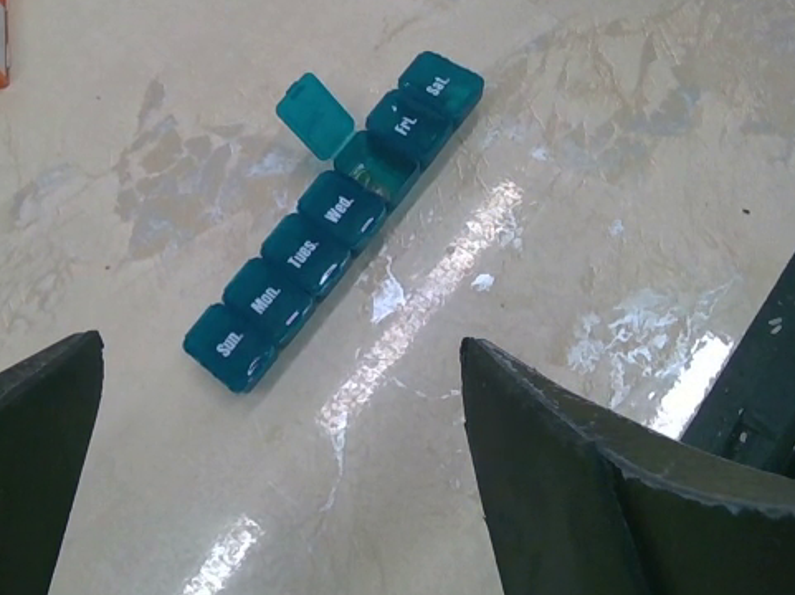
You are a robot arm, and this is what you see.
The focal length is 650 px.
(1) tcp to the lid @ (309, 108) along the approach axis, how far
No need to be exact.
Solution: 18 centimetres along the approach axis.
